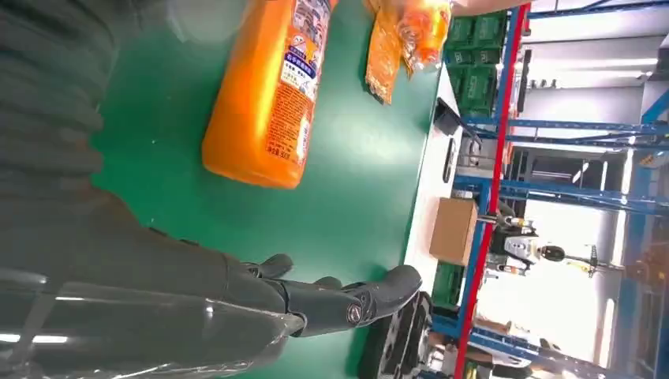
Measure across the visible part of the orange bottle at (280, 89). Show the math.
Real size ≈ 7.8 cm
Edge pixels: (224, 78), (316, 96)
Apparent size = √((316 − 224)² + (96 − 78)²) = 94 px
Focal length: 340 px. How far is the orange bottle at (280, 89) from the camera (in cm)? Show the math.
Depth = focal length × real size / apparent size = 340 × 7.8 / 94 = 28.2 cm
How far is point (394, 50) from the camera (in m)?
0.614
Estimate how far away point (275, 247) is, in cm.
40.6
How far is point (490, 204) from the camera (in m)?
2.361
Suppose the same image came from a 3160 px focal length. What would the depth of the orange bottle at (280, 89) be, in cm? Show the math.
Depth = focal length × real size / apparent size = 3160 × 7.8 / 94 = 262.2 cm
